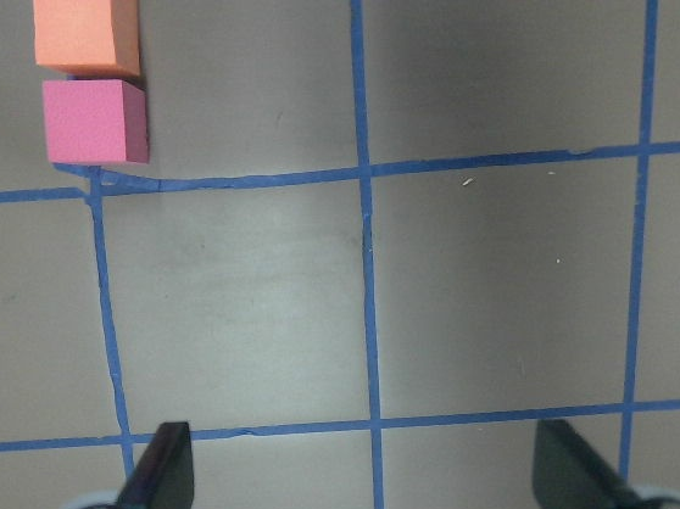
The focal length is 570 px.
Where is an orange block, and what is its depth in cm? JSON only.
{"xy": [85, 37], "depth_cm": 41.4}
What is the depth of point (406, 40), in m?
0.47
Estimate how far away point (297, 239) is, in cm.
50.6
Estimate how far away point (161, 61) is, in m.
0.47
